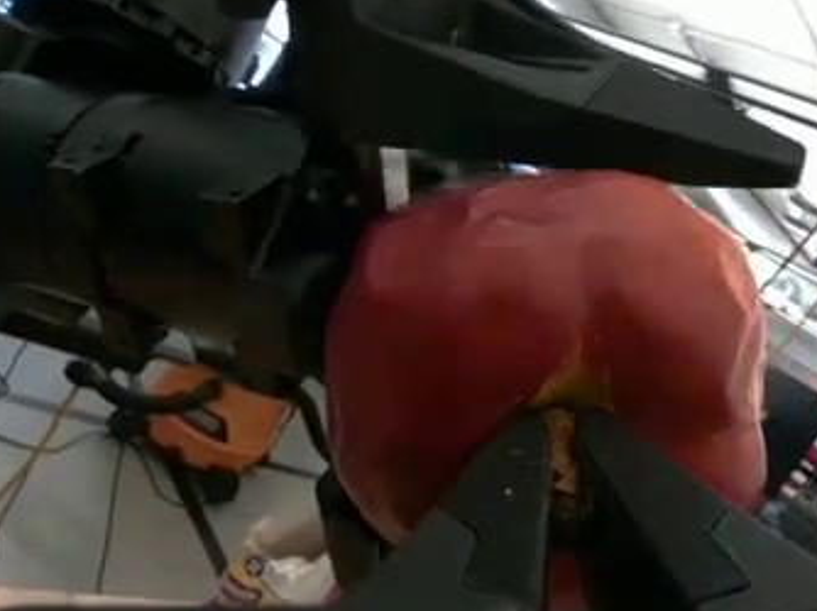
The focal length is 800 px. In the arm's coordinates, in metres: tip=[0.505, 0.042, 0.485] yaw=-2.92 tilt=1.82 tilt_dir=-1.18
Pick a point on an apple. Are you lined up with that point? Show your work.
Apple: pixel (546, 321)
Where the gripper would land if lowered vertically: (567, 436)
Error right in the image ≈ -0.011 m
Error up in the image ≈ -0.001 m
Image right, in the arm's axes = (cos(yaw), sin(yaw)) = (cos(-2.92), sin(-2.92)) = (-0.976, -0.220)
Image up, in the arm's axes = (-sin(yaw), cos(yaw)) = (0.220, -0.976)
Move = error right × image right + error up × image up = -0.011 × (-0.976, -0.220) + (-0.001) × (0.220, -0.976) = (0.011, 0.003) m
New position = tip + move = (0.505, 0.042) + (0.011, 0.003) = (0.516, 0.045) m
Distance to move = √(0.011² + 0.003²) = 0.011 m
Lined up (within 0.02 m)? 0.011 < 0.02, so yes
